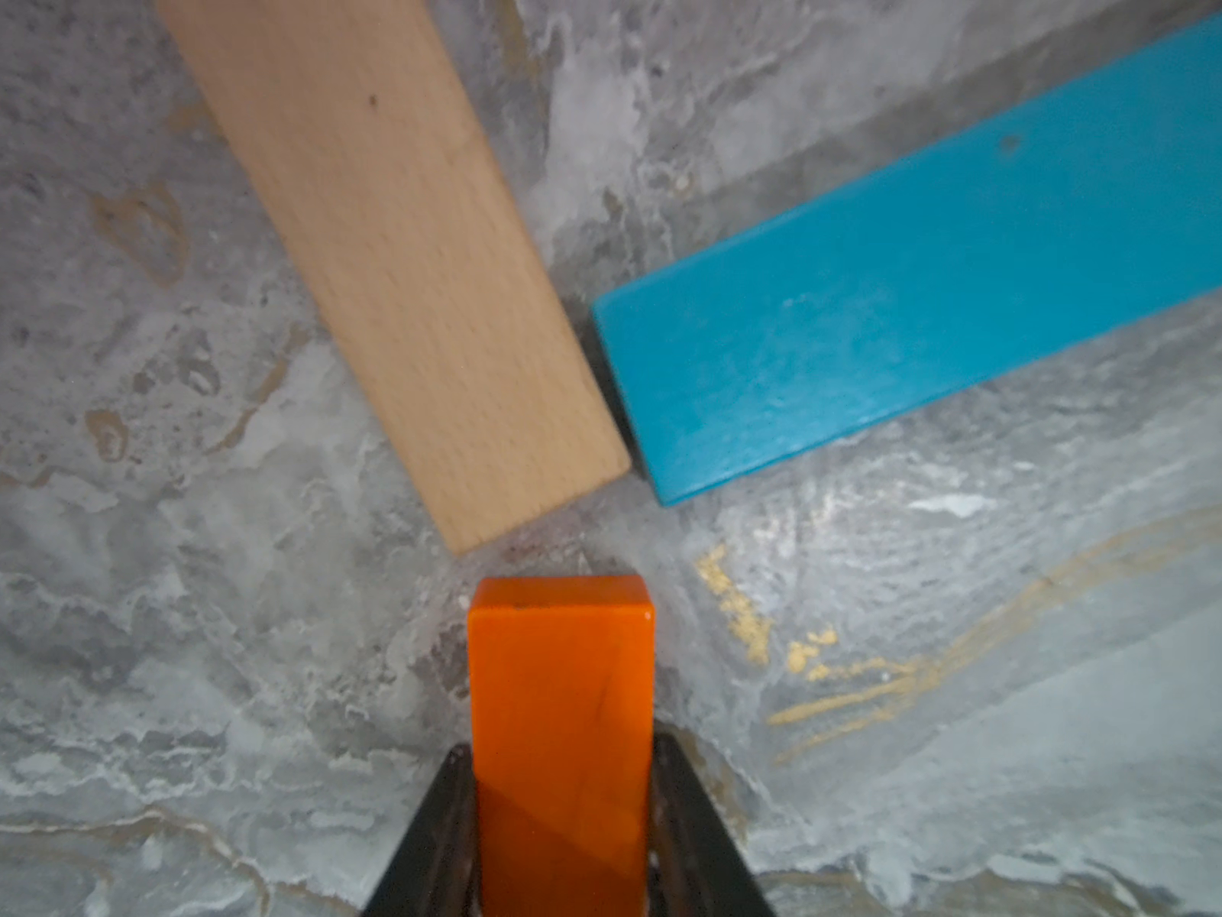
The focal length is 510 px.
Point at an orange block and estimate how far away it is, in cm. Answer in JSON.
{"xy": [561, 638], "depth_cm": 7.8}
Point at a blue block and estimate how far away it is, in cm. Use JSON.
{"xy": [1126, 192], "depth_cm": 6.2}
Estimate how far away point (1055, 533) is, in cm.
8.5
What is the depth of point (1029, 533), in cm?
8.5
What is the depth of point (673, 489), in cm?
7.0
